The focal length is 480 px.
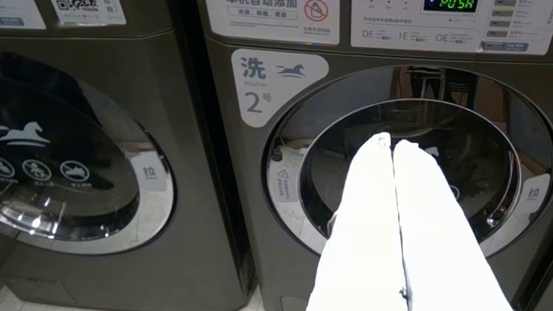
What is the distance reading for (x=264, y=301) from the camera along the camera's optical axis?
1283 millimetres

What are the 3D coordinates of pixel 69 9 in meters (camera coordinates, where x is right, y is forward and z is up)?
(-0.289, 0.751, 0.206)

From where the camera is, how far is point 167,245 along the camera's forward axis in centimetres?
113.7

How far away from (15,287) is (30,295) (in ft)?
0.149

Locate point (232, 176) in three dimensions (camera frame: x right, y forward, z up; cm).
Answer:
(-9.2, 107.9, -4.6)

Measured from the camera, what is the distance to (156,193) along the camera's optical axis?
1009 millimetres

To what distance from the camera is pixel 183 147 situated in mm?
929

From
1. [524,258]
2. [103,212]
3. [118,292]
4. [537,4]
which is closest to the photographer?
[537,4]

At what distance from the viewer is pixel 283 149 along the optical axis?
0.864 metres

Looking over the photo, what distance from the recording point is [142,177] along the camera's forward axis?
3.212ft

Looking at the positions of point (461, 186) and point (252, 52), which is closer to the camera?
point (252, 52)

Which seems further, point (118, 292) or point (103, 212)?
point (118, 292)

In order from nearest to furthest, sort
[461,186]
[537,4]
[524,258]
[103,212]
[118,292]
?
[537,4] → [461,186] → [524,258] → [103,212] → [118,292]

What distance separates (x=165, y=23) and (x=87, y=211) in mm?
520

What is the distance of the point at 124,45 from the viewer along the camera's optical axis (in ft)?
2.570

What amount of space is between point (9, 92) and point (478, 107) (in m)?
0.784

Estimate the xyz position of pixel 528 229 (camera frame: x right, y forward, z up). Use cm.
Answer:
(50.6, 90.8, -14.7)

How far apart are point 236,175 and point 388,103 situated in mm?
348

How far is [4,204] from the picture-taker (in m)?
1.125

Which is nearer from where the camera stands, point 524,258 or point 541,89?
point 541,89

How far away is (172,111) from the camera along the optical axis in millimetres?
872

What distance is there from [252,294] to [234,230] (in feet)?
0.968

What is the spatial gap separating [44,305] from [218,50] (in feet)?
3.506
